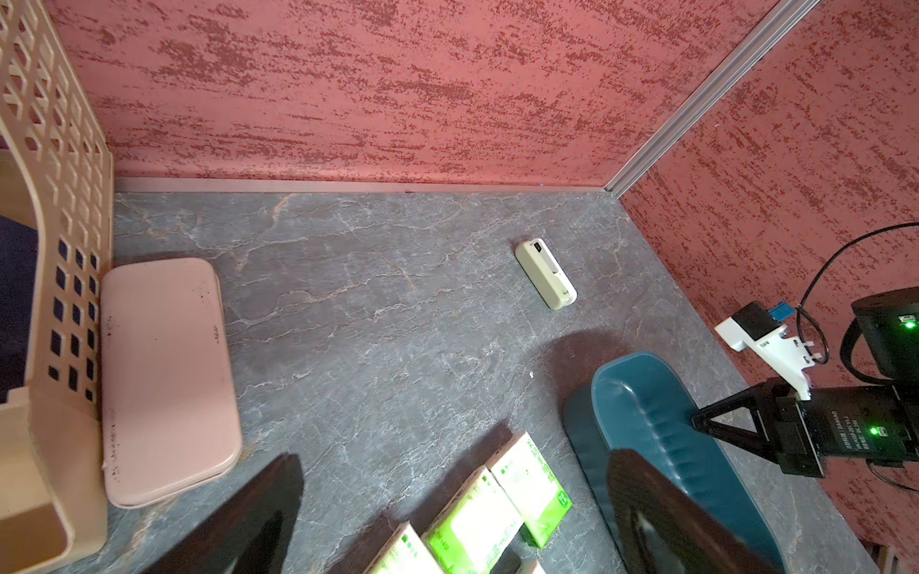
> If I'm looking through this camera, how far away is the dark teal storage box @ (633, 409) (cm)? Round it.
43 centimetres
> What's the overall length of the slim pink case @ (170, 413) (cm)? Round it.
16 centimetres
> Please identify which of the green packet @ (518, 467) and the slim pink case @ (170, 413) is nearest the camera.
the slim pink case
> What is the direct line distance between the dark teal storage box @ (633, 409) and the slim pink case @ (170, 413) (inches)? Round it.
19 inches
